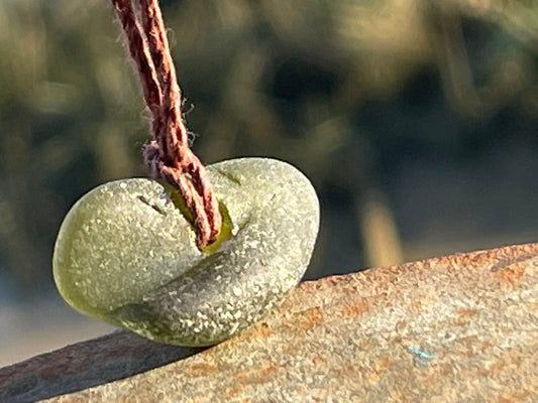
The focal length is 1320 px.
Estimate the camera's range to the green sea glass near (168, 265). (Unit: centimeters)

10.3 centimeters.

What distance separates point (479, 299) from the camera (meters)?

0.110 meters.

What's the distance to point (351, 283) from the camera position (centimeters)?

11.4 centimeters.

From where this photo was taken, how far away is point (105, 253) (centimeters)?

10.2 centimeters.

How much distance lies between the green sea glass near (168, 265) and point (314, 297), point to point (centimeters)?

1.6 centimeters.

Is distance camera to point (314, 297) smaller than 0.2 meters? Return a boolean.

True

